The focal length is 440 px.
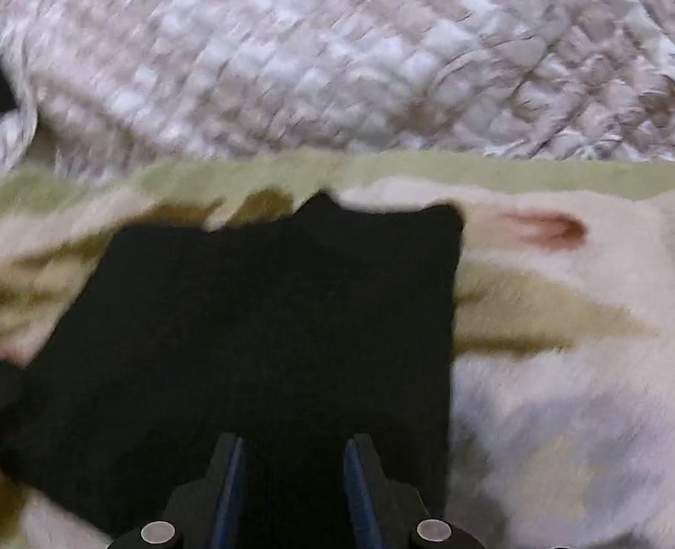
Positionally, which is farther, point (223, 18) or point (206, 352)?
point (223, 18)

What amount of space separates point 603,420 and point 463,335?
0.072 m

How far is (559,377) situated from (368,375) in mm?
80

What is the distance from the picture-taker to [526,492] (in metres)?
0.130

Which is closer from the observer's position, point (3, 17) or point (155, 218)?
point (155, 218)

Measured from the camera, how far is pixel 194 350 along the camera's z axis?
17.7 centimetres

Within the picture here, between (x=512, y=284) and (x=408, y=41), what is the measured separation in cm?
23.4

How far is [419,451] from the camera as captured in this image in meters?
0.130

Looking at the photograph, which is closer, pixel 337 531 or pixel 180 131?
pixel 337 531

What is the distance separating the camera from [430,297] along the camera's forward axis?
17.3 cm

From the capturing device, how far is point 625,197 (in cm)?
25.4

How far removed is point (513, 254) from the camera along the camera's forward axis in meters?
0.217

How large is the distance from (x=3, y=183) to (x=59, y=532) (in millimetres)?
442

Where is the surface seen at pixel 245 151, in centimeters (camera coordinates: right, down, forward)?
(-8.9, -12.4, 42.2)

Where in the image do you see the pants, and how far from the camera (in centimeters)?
(280, 314), 18.3 centimeters

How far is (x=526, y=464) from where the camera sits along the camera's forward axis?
138 mm

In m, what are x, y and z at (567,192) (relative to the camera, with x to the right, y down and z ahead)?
(0.157, -0.060, 0.269)

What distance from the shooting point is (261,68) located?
0.372m
